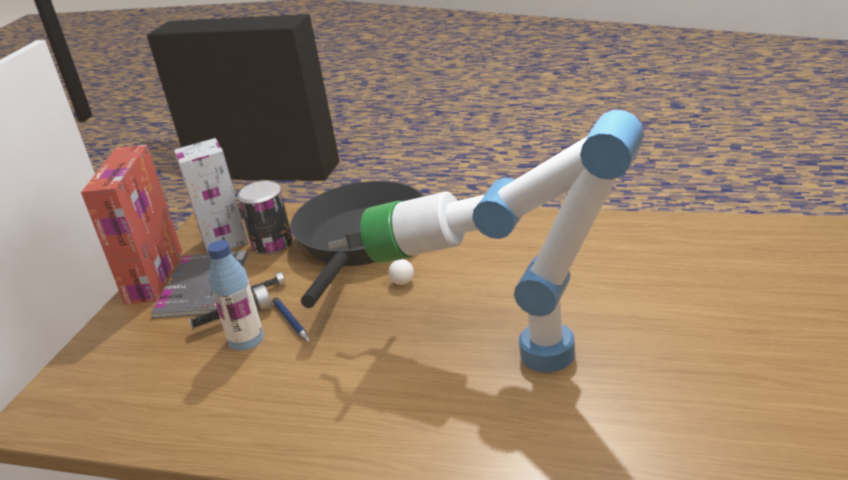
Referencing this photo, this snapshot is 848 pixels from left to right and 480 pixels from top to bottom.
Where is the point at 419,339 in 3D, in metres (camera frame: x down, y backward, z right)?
(0.143, -1.228, -0.006)

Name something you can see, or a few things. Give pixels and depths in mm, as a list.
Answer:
- ball [401, 272]: 1329 mm
- can [265, 217]: 1447 mm

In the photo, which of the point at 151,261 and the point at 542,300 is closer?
the point at 542,300

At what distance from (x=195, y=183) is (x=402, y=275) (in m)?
0.400

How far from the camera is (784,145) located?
10.881ft

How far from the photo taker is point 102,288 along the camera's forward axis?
1796 mm

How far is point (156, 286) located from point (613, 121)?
0.832 m

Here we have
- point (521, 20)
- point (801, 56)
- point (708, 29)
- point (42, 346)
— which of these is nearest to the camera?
point (42, 346)

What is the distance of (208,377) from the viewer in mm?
1218

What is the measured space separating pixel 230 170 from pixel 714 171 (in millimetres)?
1984

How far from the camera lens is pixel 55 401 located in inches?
47.94

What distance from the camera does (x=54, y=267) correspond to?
1.659 meters

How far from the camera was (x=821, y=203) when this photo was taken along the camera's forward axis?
9.608 feet

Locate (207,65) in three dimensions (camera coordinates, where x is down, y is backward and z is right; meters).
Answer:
(-0.701, -3.433, -0.870)

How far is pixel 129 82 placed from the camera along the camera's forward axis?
504.5 cm

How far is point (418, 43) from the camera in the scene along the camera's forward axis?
4952 millimetres

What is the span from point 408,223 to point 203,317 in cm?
39.2

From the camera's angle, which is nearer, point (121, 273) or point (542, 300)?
point (542, 300)
